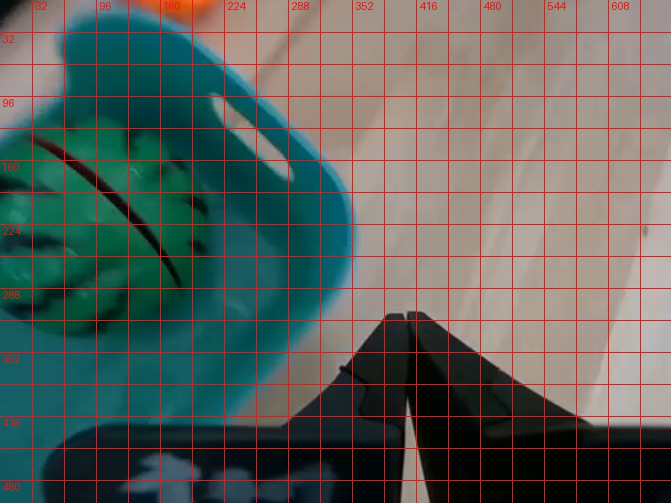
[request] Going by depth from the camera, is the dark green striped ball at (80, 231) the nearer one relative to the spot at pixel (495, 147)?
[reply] Yes.
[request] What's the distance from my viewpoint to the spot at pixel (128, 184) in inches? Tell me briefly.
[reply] 4.8 inches or so.
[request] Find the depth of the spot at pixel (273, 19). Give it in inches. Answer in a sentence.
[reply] Its depth is about 7.7 inches.
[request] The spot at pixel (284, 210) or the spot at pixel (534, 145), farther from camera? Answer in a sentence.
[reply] The more distant is the spot at pixel (534, 145).
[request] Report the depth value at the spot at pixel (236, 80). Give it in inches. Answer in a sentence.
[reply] The camera is 4.8 inches from the spot at pixel (236, 80).
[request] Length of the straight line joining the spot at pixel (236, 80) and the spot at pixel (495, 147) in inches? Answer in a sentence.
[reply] That's roughly 5.0 inches.
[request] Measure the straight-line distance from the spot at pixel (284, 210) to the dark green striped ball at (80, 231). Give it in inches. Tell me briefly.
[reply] Best guess: 2.6 inches.
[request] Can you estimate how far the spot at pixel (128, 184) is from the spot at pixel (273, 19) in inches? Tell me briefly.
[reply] About 4.5 inches apart.
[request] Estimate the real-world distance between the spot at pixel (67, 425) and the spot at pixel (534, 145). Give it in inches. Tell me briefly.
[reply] Approximately 8.5 inches.
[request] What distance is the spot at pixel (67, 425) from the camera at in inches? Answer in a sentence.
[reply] The spot at pixel (67, 425) sits about 5.9 inches away.
